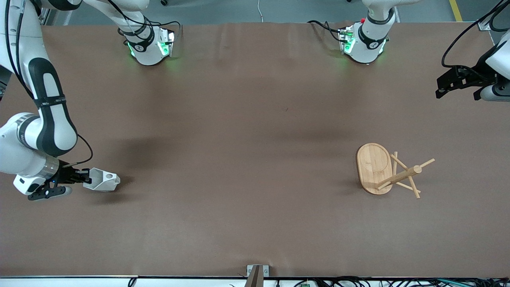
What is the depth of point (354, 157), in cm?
110.9
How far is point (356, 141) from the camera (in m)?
1.135
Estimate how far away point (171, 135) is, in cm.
116.7
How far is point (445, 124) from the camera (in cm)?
116.1
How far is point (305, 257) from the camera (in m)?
0.978
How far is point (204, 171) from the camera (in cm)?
111.1
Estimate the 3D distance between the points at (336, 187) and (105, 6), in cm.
114.3
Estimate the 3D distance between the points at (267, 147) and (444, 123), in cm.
80.0
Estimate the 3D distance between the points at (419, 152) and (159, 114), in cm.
116.8
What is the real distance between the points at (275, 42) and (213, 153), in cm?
65.6
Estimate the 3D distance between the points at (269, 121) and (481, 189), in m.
0.907
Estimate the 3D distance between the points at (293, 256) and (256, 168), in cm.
37.1
